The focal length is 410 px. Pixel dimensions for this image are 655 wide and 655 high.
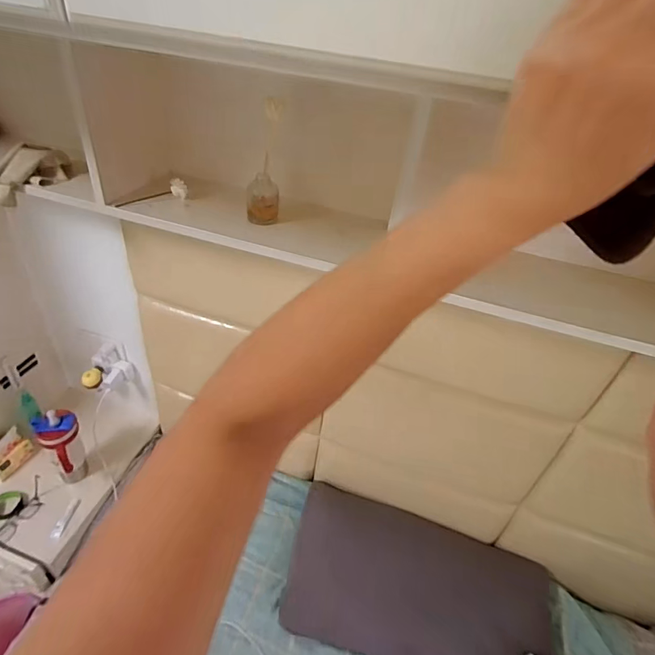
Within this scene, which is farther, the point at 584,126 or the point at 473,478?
the point at 473,478

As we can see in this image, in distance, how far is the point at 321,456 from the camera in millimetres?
1384

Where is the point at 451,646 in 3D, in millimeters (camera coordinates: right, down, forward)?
(325, 824, 1172)

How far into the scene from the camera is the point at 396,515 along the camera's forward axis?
1376mm

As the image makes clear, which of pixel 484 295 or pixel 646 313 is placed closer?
pixel 646 313

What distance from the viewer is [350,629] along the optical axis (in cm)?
121.0

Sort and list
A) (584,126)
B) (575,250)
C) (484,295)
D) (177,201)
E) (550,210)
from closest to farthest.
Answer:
(584,126), (550,210), (177,201), (575,250), (484,295)

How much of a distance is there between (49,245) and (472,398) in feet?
4.58

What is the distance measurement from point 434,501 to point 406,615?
1.013ft

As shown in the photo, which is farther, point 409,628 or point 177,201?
point 409,628

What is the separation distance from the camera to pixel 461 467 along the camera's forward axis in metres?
1.34

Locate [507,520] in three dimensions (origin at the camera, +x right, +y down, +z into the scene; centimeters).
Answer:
(53.6, 56.4, 129.0)

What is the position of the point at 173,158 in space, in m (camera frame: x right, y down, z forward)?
(-0.332, -0.368, 0.846)

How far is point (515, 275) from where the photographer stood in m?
1.01

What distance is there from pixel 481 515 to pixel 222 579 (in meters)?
1.31

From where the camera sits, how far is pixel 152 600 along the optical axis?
7.23 inches

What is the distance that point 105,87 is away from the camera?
66.0 cm

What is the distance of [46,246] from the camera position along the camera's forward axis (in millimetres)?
1235

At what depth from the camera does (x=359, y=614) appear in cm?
123.1

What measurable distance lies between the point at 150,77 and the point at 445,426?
122.8 centimetres

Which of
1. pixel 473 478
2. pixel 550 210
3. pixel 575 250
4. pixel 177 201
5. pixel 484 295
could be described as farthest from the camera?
pixel 473 478

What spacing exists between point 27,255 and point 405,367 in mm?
1211

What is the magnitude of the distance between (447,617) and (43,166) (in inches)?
58.32
